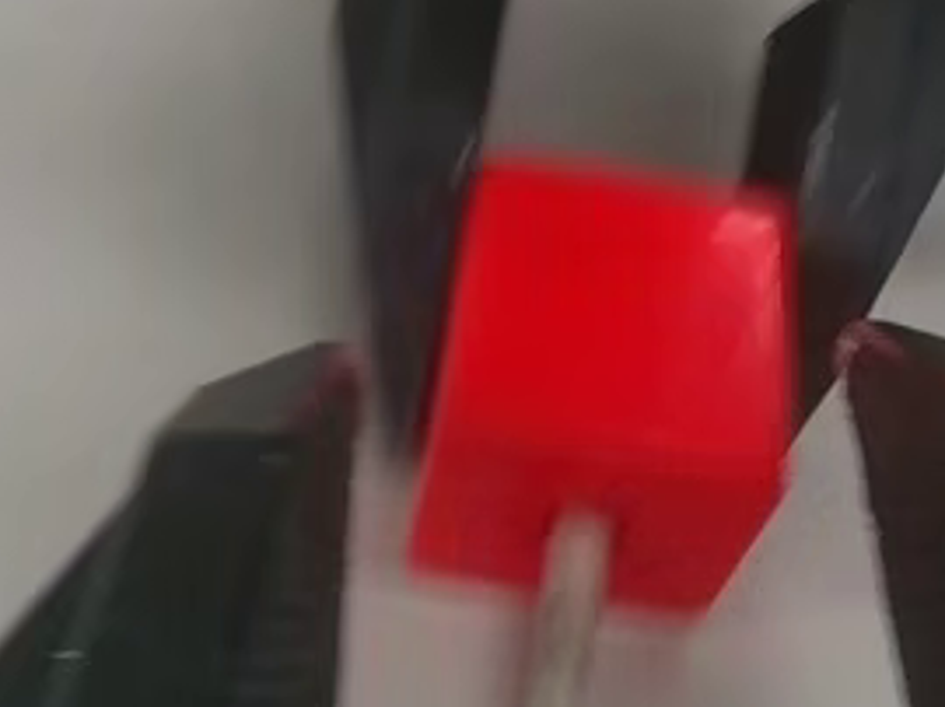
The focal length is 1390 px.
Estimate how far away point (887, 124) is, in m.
0.127
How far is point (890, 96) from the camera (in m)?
0.127
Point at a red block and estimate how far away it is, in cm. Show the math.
Location: (617, 376)
Opposite edges: (441, 357), (790, 415)
Apparent size = √((790 - 441)² + (415 - 357)²) = 354 px
True size ≈ 2.9 cm
Depth = focal length × true size / apparent size = 1390 × 2.9 / 354 = 11.4 cm
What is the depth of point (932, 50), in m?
0.128
